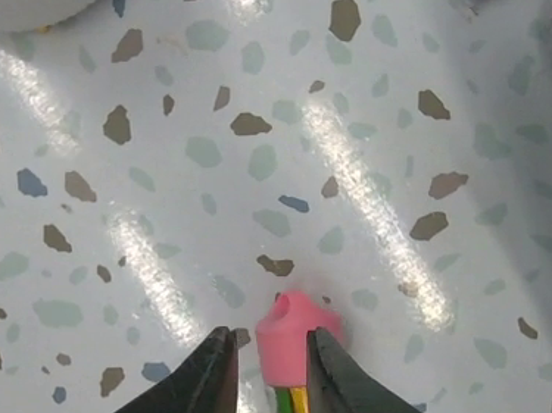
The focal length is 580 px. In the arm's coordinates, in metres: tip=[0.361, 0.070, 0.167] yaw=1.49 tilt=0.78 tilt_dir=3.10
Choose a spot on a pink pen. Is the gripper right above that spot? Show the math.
Pink pen: at (295, 313)
Where the gripper would land: (284, 276)
Offset right in the picture ≈ 0.006 m
Offset up in the picture ≈ -0.013 m
Picture right, in the arm's axes = (cos(yaw), sin(yaw)) = (cos(1.49), sin(1.49)) = (0.081, 0.997)
Picture up, in the arm's axes = (-sin(yaw), cos(yaw)) = (-0.997, 0.081)
Move = offset right * picture right + offset up * picture up = 0.006 * (0.081, 0.997) + (-0.013) * (-0.997, 0.081) = (0.013, 0.005) m
Goal = tip + move = (0.361, 0.070) + (0.013, 0.005) = (0.374, 0.075) m
Length of the move = sqrt(0.013^2 + 0.005^2) = 0.014 m
Lined up (within 0.02 m)? 0.014 < 0.02, so yes
